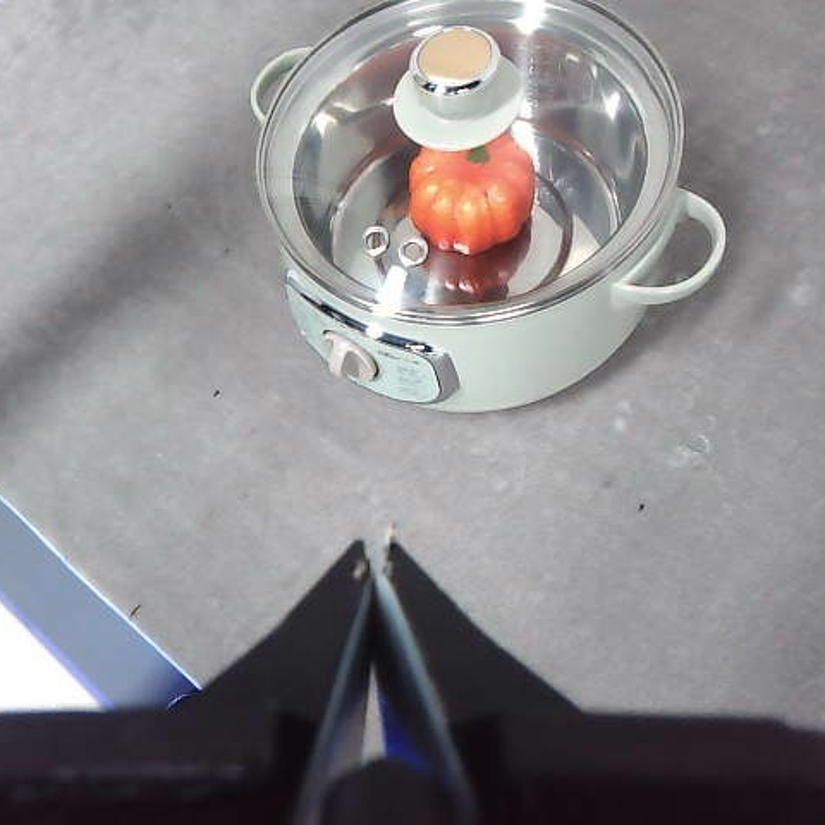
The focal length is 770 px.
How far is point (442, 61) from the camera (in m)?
0.40
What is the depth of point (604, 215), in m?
0.50
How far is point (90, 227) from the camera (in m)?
0.64
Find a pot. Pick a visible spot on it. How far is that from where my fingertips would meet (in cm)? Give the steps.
Where the fingertips would meet: at (373, 559), depth ≈ 13.4 cm
Pot: at (499, 370), depth ≈ 44.5 cm
Forward = object depth − fingertip depth = 44.5 − 13.4 = 31.1 cm
Right of the fingertips ≈ 7.2 cm
Down from the fingertips ≈ -4.9 cm
Total distance = √(forward² + right² + down²) = √(31.1² + 7.2² + (-4.9)²) = 32.3 cm
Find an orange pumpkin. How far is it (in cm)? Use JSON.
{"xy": [471, 200], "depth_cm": 46.4}
